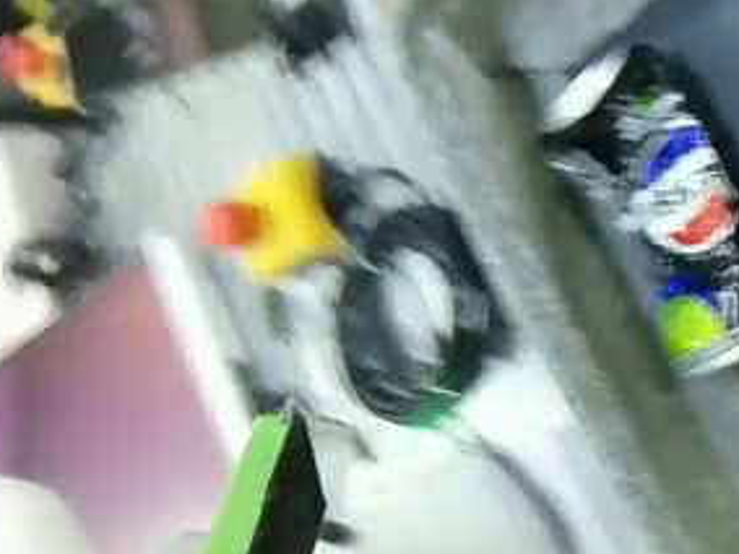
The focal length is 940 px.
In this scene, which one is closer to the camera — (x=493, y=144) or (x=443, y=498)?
(x=493, y=144)

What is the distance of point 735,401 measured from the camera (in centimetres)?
35.7

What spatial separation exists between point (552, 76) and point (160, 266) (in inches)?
19.64

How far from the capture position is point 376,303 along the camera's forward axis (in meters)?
0.679

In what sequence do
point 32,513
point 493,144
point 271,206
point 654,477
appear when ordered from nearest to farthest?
point 654,477, point 493,144, point 32,513, point 271,206

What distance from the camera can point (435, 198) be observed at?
64.9 centimetres

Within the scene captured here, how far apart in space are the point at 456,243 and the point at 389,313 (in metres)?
0.080

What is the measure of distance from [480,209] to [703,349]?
0.319 ft

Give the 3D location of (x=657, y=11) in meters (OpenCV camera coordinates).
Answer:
(0.116, -0.109, 0.362)

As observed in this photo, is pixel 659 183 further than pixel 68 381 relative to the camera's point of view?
No

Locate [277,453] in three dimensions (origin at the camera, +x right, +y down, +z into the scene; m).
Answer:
(-0.014, 0.025, 0.133)

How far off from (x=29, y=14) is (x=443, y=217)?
66.8 centimetres

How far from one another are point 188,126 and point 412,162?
26.2 cm

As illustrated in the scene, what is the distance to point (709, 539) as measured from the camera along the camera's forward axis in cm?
32.4

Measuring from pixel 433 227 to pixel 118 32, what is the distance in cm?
27.5

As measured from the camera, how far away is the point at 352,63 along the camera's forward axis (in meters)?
0.692

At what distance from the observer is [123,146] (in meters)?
0.905

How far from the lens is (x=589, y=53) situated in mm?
385

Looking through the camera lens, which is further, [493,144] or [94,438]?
[94,438]

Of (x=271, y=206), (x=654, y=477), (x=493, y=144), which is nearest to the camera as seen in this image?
(x=654, y=477)

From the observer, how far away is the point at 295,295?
0.757 meters

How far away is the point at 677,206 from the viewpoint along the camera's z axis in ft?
1.074

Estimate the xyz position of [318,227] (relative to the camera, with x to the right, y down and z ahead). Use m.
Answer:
(-0.037, -0.035, 0.685)
